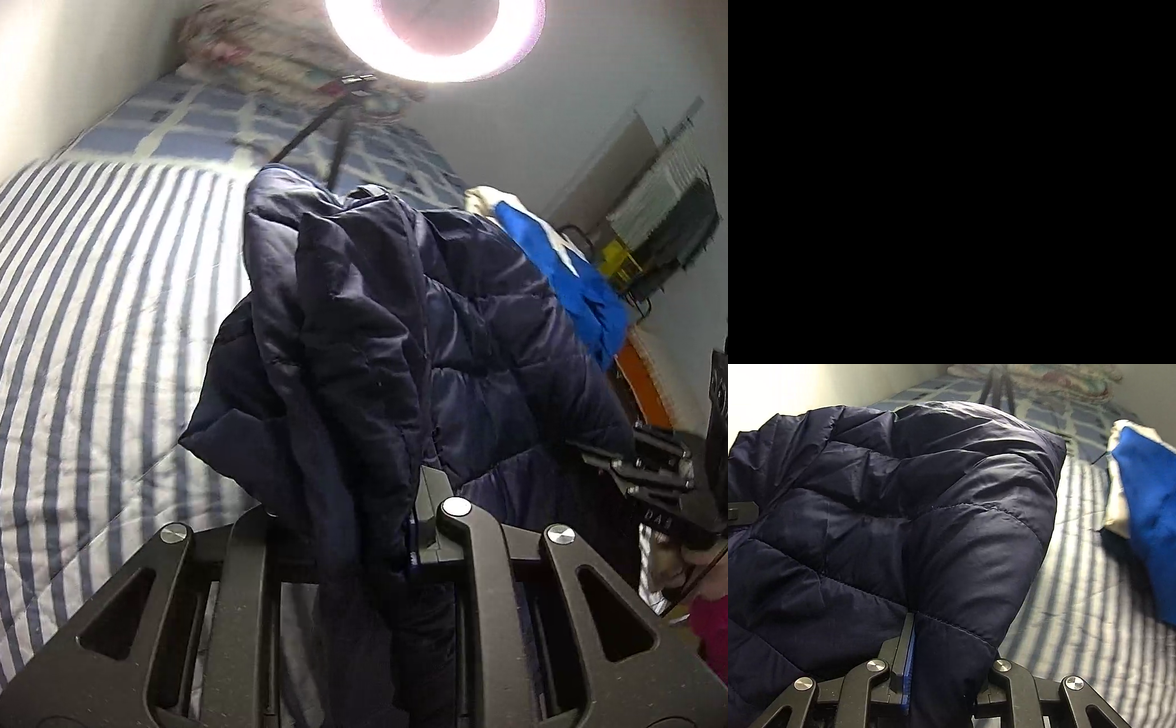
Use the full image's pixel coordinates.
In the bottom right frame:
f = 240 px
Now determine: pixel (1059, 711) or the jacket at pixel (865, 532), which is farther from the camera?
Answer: The jacket at pixel (865, 532)
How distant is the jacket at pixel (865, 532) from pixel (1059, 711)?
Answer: 149 mm
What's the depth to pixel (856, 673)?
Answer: 64 mm
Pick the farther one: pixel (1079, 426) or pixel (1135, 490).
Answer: Pixel (1079, 426)
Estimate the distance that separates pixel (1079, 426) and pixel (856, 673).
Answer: 722 mm
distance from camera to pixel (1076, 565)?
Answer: 231 mm
